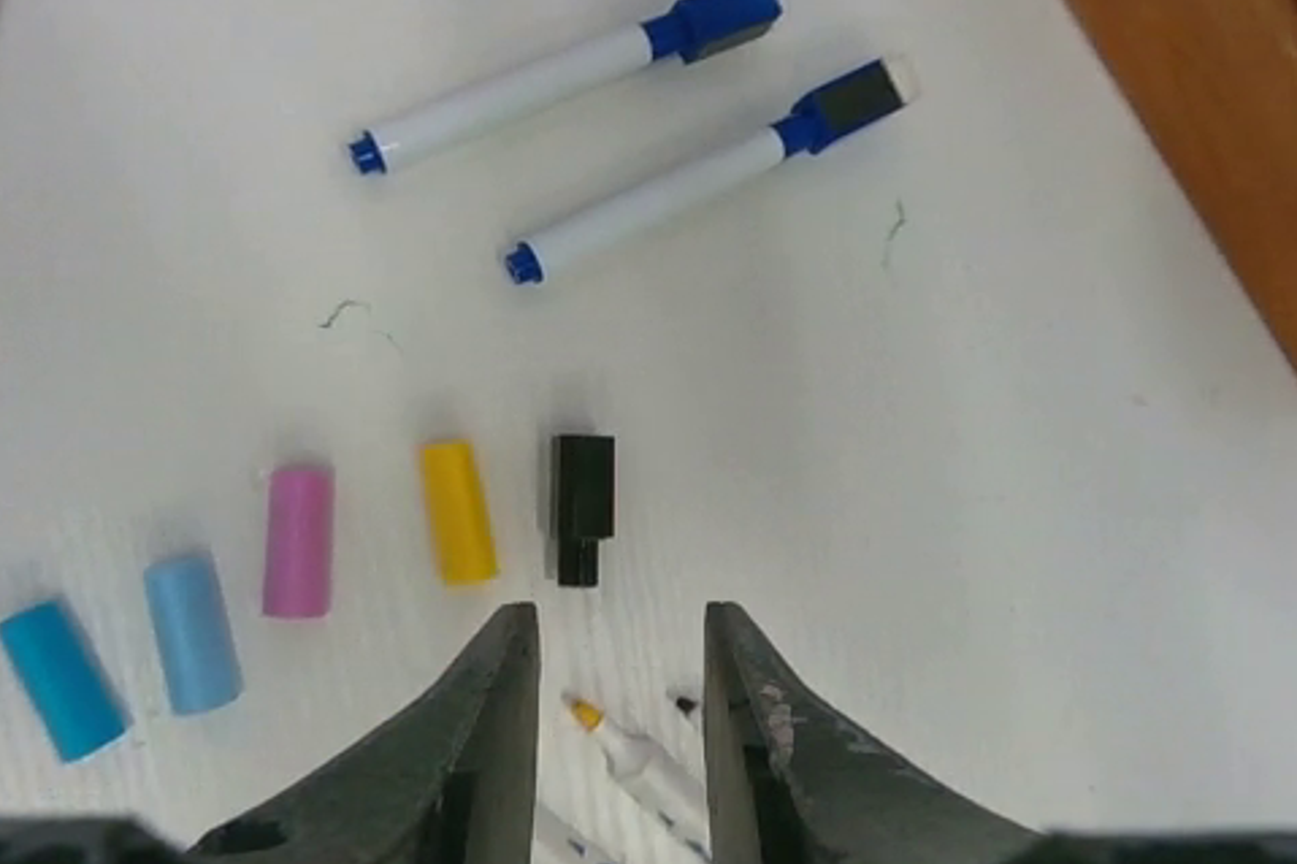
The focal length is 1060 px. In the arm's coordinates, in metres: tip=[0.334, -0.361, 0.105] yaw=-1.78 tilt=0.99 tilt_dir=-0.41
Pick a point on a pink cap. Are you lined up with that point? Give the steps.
Pink cap: pixel (299, 540)
Where the gripper would land, going straight down: (509, 610)
Error right in the picture: about -0.044 m
Error up in the picture: about 0.016 m
Picture right, in the arm's axes = (cos(yaw), sin(yaw)) = (cos(-1.78), sin(-1.78)) = (-0.208, -0.978)
Picture up, in the arm's axes = (-sin(yaw), cos(yaw)) = (0.978, -0.208)
Move = error right * picture right + error up * picture up = -0.044 * (-0.208, -0.978) + 0.016 * (0.978, -0.208) = (0.025, 0.040) m
Goal = tip + move = (0.334, -0.361) + (0.025, 0.040) = (0.359, -0.321) m
Distance to move = sqrt(0.025^2 + 0.040^2) = 0.047 m
Lined up (within 0.02 m)? 0.047 >= 0.02, so no
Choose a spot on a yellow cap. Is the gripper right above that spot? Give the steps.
Yellow cap: pixel (461, 532)
Where the gripper would land, going straight down: (509, 610)
Error right in the picture: about -0.012 m
Error up in the picture: about 0.018 m
Picture right, in the arm's axes = (cos(yaw), sin(yaw)) = (cos(-1.78), sin(-1.78)) = (-0.208, -0.978)
Picture up, in the arm's axes = (-sin(yaw), cos(yaw)) = (0.978, -0.208)
Move = error right * picture right + error up * picture up = -0.012 * (-0.208, -0.978) + 0.018 * (0.978, -0.208) = (0.020, 0.008) m
Goal = tip + move = (0.334, -0.361) + (0.020, 0.008) = (0.354, -0.353) m
Distance to move = sqrt(0.020^2 + 0.008^2) = 0.022 m
Lined up (within 0.02 m)? 0.022 >= 0.02, so no
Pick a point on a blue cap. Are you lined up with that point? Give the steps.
Blue cap: pixel (52, 656)
Where the gripper would land, going straight down: (509, 610)
Error right in the picture: about -0.090 m
Error up in the picture: about -0.007 m
Picture right, in the arm's axes = (cos(yaw), sin(yaw)) = (cos(-1.78), sin(-1.78)) = (-0.208, -0.978)
Picture up, in the arm's axes = (-sin(yaw), cos(yaw)) = (0.978, -0.208)
Move = error right * picture right + error up * picture up = -0.090 * (-0.208, -0.978) + (-0.007) * (0.978, -0.208) = (0.012, 0.089) m
Goal = tip + move = (0.334, -0.361) + (0.012, 0.089) = (0.346, -0.272) m
Distance to move = sqrt(0.012^2 + 0.089^2) = 0.090 m
Lined up (within 0.02 m)? 0.090 >= 0.02, so no
